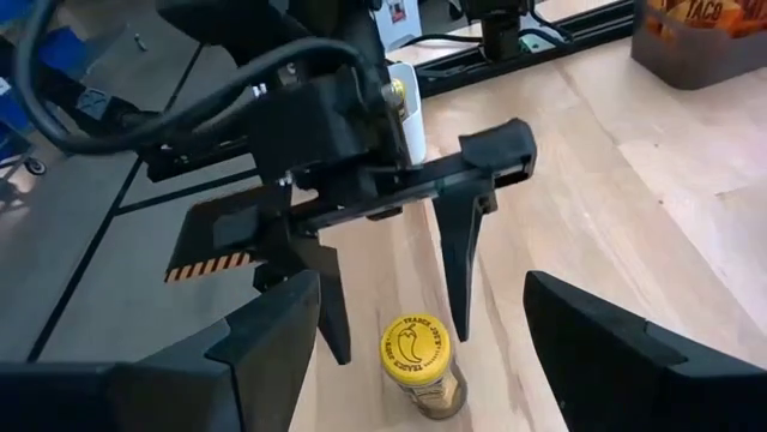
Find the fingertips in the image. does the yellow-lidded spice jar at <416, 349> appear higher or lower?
lower

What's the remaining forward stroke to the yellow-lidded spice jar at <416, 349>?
114 mm

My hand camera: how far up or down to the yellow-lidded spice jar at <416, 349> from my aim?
116 mm down

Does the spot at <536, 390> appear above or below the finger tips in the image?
below

